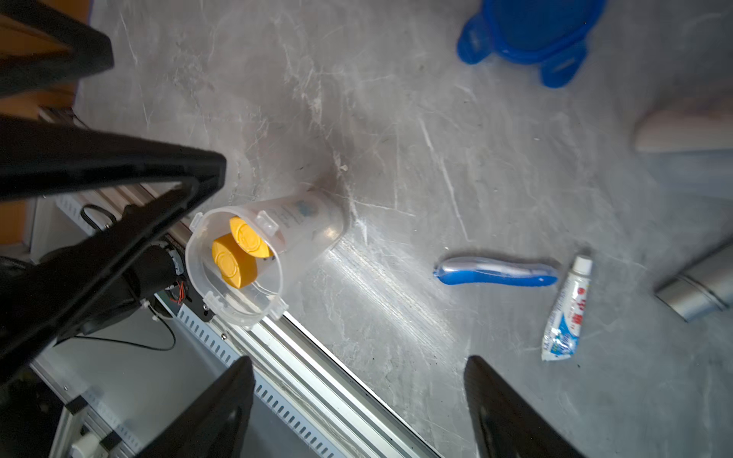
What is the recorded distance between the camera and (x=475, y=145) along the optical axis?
0.798 ft

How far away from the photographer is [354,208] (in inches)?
11.46

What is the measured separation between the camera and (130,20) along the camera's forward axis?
1.068 feet

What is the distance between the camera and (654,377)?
241 mm

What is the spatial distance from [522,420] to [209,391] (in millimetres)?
86

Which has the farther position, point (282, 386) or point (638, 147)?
point (282, 386)

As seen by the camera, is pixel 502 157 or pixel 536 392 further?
pixel 536 392

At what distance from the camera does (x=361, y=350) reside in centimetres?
32.7

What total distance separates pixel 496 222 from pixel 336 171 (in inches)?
6.78

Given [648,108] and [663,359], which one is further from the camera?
[663,359]

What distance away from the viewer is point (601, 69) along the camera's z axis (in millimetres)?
207

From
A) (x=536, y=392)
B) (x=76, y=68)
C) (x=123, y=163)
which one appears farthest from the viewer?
(x=536, y=392)

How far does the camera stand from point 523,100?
22.5cm

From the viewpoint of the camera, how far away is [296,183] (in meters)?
0.305

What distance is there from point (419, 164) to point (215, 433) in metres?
0.242

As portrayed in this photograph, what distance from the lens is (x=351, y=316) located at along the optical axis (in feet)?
1.055

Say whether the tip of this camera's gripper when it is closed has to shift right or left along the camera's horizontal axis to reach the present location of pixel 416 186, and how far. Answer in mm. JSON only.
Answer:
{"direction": "right", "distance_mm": 60}

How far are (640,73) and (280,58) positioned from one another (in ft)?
1.054

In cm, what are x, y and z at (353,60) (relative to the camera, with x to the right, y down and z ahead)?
(-0.5, -15.3, 25.9)

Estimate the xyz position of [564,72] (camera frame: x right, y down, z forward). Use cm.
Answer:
(17.0, -11.5, 21.1)

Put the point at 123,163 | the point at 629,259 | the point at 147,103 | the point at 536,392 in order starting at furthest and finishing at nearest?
the point at 147,103 → the point at 536,392 → the point at 629,259 → the point at 123,163

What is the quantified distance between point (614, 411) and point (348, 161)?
0.359m

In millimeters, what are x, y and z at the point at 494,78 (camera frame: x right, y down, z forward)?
(122, -120, 228)

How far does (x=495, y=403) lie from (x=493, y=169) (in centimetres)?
21.3

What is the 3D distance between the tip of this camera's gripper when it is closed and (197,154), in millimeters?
91

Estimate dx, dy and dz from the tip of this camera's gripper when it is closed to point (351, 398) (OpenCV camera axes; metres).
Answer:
(-0.010, 0.171, 0.254)

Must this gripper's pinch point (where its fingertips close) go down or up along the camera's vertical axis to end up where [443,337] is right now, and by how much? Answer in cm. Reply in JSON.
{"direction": "down", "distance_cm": 7.1}
